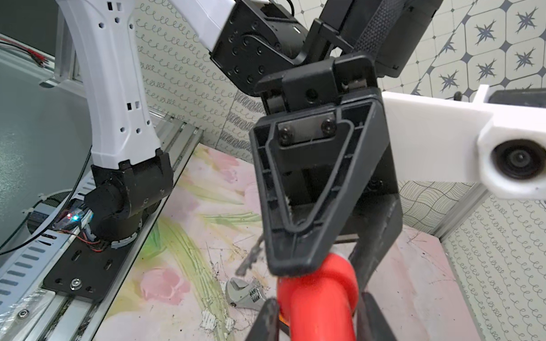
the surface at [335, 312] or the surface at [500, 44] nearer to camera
the surface at [335, 312]
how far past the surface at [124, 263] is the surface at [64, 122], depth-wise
approximately 5.1 in
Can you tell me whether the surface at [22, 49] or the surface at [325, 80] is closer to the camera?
the surface at [325, 80]
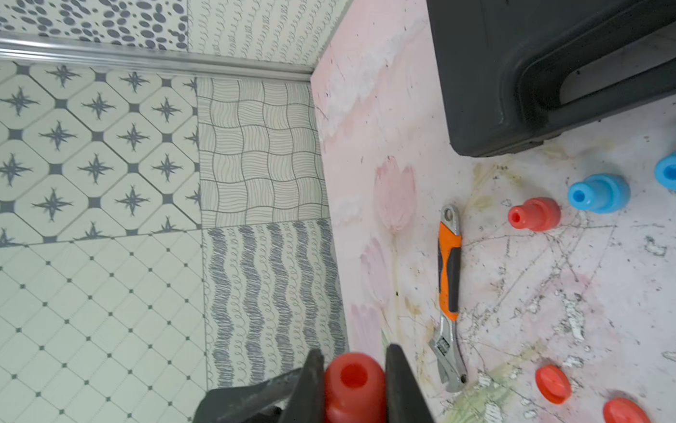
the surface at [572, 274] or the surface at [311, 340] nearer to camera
the surface at [572, 274]
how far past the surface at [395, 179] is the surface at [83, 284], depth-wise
approximately 3.5 in
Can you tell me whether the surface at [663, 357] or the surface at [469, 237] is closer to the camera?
the surface at [663, 357]
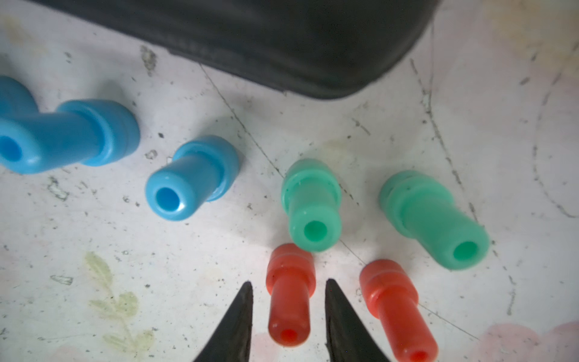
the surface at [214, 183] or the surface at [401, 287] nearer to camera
the surface at [214, 183]
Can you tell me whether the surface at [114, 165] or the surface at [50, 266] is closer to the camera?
the surface at [114, 165]
